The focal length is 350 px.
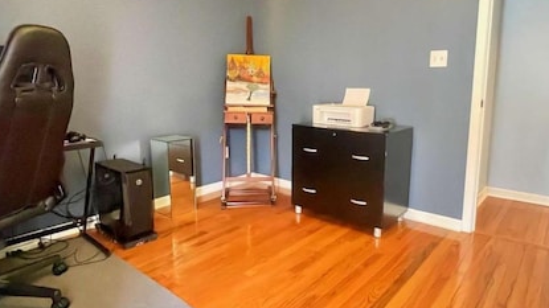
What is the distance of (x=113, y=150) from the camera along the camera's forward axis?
2642 mm

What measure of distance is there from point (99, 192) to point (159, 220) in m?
0.46

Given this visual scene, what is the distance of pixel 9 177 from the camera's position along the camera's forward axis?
1.39 meters

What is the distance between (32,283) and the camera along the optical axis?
6.16 ft

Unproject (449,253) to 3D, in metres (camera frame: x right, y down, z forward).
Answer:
(1.06, 0.60, 2.15)

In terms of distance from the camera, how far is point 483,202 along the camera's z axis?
3.03m

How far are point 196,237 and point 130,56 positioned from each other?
1411mm

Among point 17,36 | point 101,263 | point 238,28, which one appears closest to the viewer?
point 17,36

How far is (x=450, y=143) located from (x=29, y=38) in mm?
2413

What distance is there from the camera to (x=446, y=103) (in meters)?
2.38

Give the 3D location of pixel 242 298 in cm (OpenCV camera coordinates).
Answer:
(-15, 69, 175)

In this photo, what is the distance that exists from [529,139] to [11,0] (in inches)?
154

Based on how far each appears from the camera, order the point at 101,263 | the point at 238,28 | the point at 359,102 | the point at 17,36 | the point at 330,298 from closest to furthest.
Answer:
the point at 17,36 → the point at 330,298 → the point at 101,263 → the point at 359,102 → the point at 238,28

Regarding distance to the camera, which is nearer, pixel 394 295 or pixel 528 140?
pixel 394 295

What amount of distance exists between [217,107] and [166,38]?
2.53ft

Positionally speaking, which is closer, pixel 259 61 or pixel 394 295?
pixel 394 295

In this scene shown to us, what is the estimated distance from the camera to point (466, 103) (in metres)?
2.29

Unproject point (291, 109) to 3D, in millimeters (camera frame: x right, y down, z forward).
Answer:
(165, -428, 3289)

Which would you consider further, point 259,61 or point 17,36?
point 259,61

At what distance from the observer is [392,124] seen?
2553 mm

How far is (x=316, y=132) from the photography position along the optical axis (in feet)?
8.29

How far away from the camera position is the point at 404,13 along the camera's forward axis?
8.10 ft

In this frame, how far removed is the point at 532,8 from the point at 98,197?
12.1 ft
